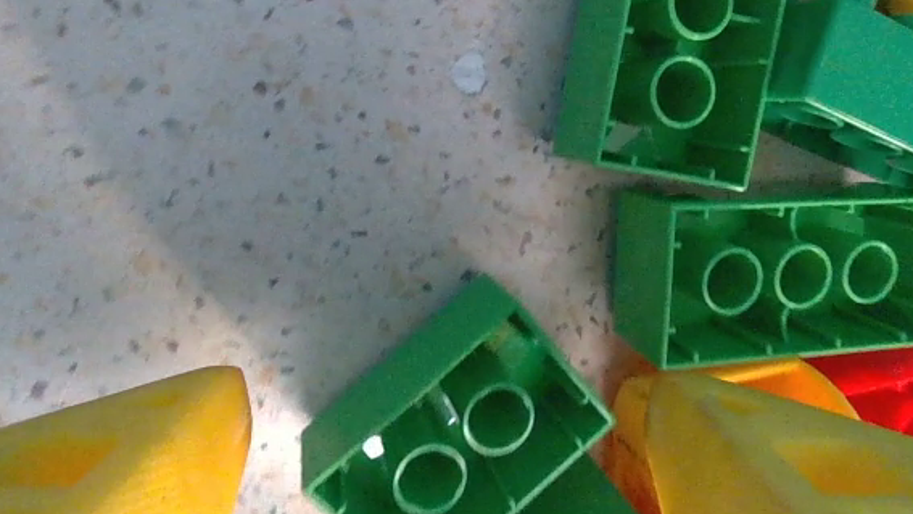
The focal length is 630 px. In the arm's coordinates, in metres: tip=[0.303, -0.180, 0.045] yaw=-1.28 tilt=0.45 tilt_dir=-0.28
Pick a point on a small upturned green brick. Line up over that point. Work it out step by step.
Small upturned green brick: at (462, 440)
Going straight down, the gripper lands at: (419, 354)
Gap right in the picture ≈ 0.008 m
Gap up in the picture ≈ -0.018 m
Picture right, in the arm's axes = (cos(yaw), sin(yaw)) = (cos(-1.28), sin(-1.28)) = (0.287, -0.958)
Picture up, in the arm's axes = (-sin(yaw), cos(yaw)) = (0.958, 0.287)
Move = gap right × picture right + gap up × picture up = 0.008 × (0.287, -0.958) + (-0.018) × (0.958, 0.287) = (-0.015, -0.013) m
New position = tip + move = (0.303, -0.180) + (-0.015, -0.013) = (0.288, -0.193) m
Length of the move = √((-0.015)² + (-0.013)²) = 0.01985 m
Already lined up (within 0.02 m)? 0.01985 < 0.02, so yes
